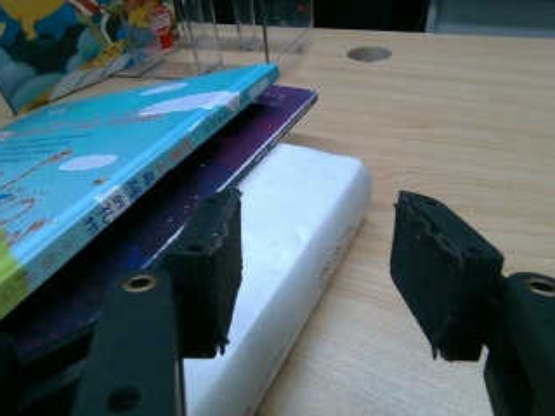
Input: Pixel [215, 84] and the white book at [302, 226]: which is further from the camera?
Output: pixel [215, 84]
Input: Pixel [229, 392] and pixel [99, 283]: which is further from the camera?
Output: pixel [99, 283]
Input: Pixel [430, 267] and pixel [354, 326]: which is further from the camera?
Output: pixel [354, 326]
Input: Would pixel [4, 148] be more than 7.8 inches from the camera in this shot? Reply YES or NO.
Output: YES
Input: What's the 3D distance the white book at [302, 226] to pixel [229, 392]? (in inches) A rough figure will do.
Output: 3 inches
